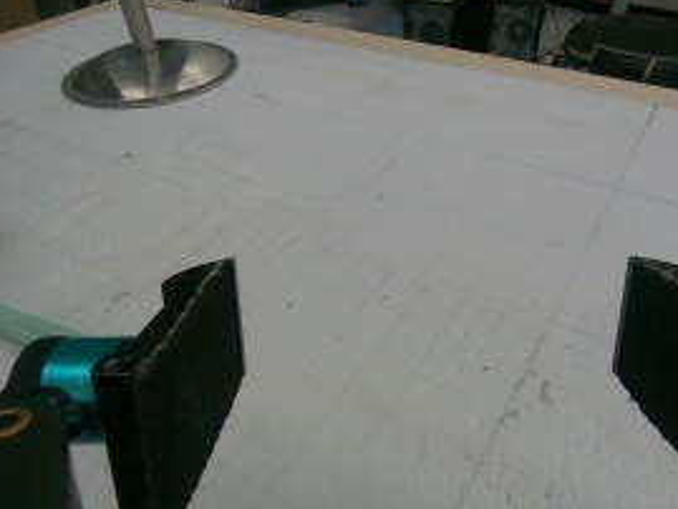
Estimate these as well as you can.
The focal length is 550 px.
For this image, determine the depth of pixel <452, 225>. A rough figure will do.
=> ~297 mm.
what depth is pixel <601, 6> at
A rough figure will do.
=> ~2633 mm.
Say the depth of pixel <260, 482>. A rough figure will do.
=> ~191 mm.
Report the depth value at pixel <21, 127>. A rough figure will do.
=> ~426 mm.
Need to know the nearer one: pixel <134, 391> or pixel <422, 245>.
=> Pixel <134, 391>.
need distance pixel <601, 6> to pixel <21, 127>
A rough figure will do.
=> ~2907 mm.
